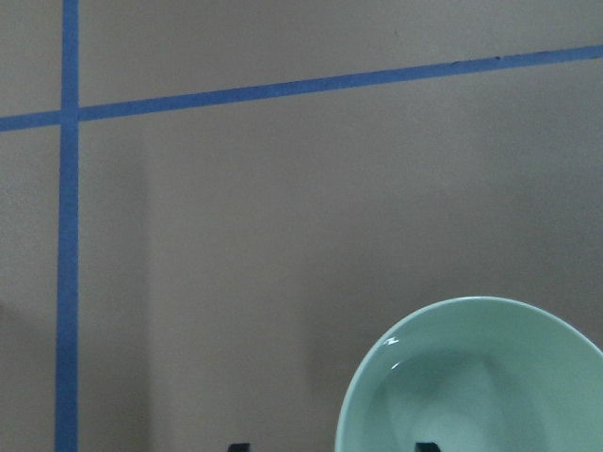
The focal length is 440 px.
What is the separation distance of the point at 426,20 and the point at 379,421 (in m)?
0.247

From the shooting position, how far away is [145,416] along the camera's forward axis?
0.646ft

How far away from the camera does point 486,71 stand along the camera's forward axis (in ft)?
0.907

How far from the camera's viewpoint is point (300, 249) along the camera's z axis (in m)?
0.229

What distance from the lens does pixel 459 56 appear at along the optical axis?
0.280 metres

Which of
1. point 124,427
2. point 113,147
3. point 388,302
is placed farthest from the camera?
point 113,147

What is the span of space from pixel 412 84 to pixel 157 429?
0.772ft

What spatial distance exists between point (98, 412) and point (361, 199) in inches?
6.51

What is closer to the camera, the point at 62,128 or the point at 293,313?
the point at 293,313

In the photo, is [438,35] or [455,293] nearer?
[455,293]

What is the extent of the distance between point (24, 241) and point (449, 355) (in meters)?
0.220

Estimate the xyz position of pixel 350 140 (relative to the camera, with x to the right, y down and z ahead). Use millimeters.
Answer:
(28, -51, 254)

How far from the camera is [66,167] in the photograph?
0.240 meters

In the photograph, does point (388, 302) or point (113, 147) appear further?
point (113, 147)

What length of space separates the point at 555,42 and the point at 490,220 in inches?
5.61

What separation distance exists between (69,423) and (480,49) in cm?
31.2

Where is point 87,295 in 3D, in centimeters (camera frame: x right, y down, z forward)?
(-10.6, 3.3, 21.5)

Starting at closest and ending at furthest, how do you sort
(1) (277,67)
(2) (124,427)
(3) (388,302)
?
1. (2) (124,427)
2. (3) (388,302)
3. (1) (277,67)

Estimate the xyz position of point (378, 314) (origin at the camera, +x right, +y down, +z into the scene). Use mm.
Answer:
(38, 44, 219)

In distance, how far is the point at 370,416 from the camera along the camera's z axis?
199 millimetres

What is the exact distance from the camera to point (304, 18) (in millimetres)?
285

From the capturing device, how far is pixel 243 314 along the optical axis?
0.216 metres

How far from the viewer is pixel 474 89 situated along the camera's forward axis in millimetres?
271
